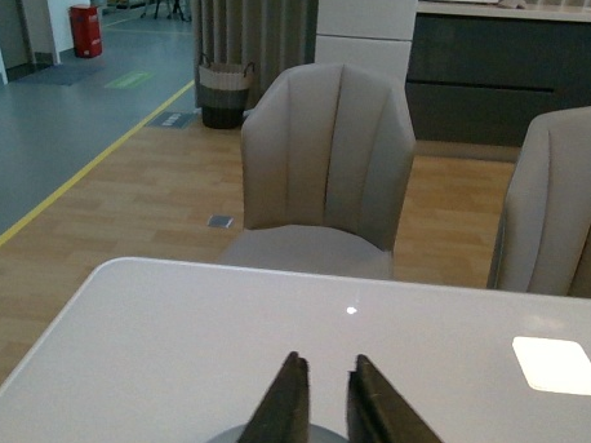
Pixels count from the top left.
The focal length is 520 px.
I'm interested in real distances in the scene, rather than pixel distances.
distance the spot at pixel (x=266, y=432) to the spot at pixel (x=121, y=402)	20.8 inches.
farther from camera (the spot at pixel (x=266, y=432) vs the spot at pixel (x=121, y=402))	The spot at pixel (x=121, y=402).
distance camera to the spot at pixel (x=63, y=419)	20.3 inches.
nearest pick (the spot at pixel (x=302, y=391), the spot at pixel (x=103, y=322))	The spot at pixel (x=302, y=391).
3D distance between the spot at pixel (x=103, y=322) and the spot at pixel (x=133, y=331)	1.8 inches.
